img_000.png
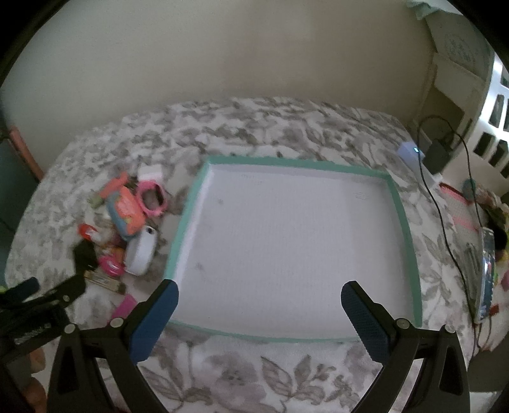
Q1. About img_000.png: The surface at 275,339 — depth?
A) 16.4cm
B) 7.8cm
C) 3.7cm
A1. A

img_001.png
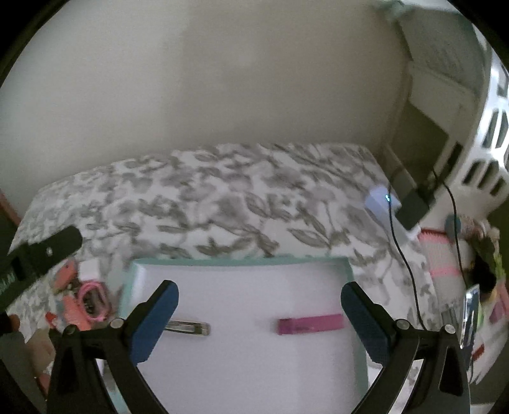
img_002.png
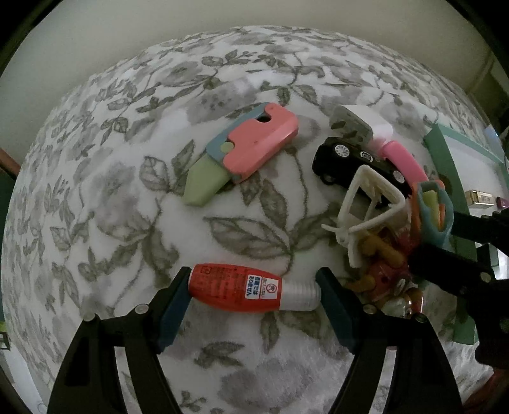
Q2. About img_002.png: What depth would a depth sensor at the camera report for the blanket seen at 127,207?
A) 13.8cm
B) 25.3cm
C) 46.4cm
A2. A

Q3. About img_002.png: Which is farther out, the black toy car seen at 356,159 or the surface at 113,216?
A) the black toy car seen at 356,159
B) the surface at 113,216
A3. B

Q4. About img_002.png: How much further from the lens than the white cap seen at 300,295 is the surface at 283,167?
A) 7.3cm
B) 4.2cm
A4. B

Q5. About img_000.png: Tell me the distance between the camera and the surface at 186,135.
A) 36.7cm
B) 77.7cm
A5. A

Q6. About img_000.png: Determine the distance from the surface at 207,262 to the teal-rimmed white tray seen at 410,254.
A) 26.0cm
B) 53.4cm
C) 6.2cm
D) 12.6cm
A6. A

